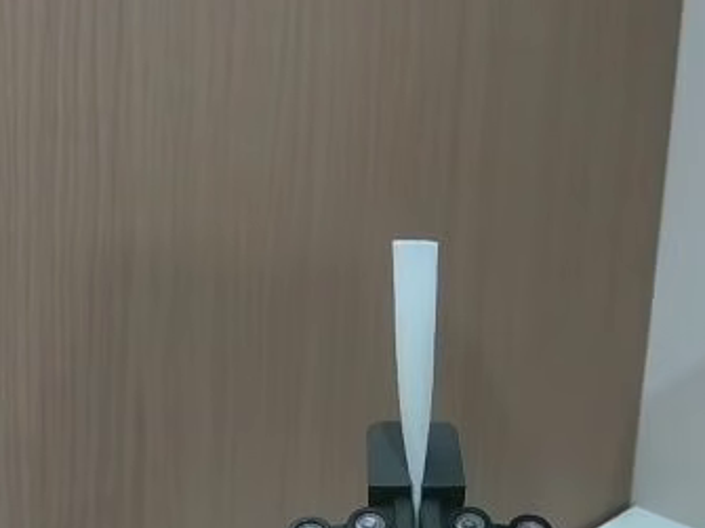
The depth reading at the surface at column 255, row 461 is 476 mm.
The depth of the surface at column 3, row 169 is 351 mm.
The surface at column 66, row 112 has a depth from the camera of 366 mm.
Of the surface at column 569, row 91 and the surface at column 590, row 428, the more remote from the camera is the surface at column 590, row 428.
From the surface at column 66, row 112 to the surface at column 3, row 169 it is 37 mm.
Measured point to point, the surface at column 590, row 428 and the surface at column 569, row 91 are 313 mm apart.
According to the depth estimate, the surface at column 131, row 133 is 389 mm from the camera.
